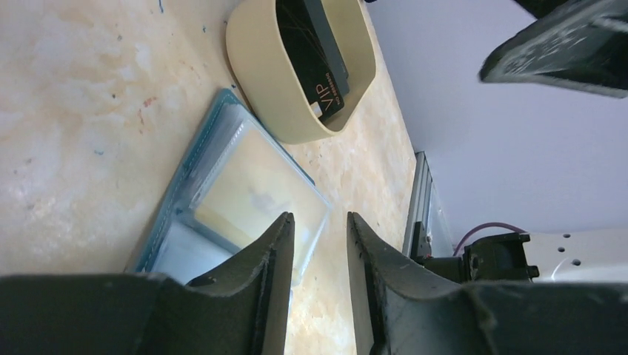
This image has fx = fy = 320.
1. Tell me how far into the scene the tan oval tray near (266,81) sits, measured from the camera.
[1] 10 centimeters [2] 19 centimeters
2
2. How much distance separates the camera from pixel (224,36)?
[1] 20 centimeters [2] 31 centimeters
1
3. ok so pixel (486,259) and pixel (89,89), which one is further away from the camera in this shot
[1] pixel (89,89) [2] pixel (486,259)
2
